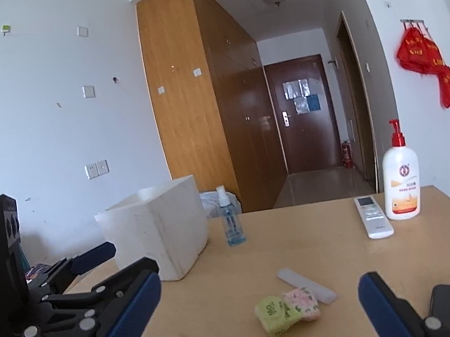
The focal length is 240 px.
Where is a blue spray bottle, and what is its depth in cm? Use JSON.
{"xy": [233, 231], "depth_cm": 50.1}
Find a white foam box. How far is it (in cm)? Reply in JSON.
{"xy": [160, 222], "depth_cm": 38.3}
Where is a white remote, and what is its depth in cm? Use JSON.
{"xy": [378, 228], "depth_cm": 38.6}
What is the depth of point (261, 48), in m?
3.560
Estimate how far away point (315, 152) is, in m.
4.034
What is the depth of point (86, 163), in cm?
112.6
